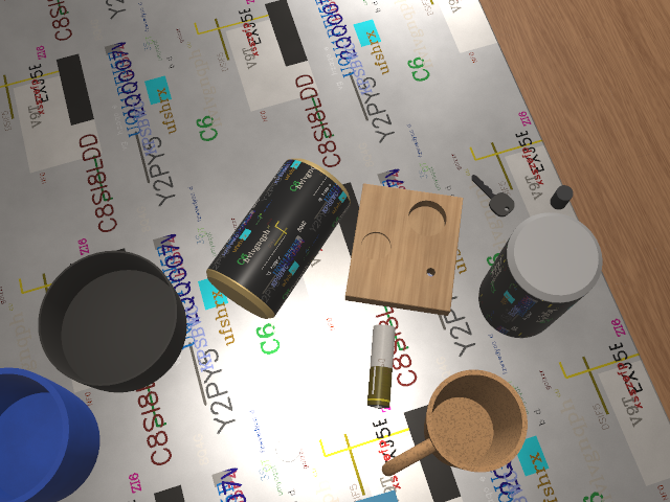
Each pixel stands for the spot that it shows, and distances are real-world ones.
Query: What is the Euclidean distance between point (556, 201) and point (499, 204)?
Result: 5 centimetres
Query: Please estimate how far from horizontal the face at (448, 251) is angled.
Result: 0°
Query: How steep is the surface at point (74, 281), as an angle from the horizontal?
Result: 88°
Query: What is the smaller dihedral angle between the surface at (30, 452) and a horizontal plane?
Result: 0°
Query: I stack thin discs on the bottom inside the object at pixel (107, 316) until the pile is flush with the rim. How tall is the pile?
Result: 4 centimetres
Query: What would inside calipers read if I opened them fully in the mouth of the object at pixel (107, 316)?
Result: 10 centimetres
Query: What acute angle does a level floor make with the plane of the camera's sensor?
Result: 19°
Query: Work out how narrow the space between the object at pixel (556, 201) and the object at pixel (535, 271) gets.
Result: 6 centimetres
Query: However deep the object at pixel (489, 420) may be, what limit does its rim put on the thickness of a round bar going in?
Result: 6 centimetres
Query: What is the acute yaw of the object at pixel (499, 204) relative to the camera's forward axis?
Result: 40°
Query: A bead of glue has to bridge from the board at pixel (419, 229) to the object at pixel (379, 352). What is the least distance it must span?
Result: 2 centimetres
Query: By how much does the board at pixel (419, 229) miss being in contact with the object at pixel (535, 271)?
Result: 2 centimetres
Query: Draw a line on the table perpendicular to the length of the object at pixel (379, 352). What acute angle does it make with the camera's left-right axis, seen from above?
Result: 7°
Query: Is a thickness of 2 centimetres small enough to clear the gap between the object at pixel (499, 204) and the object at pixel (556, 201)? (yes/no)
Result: Yes
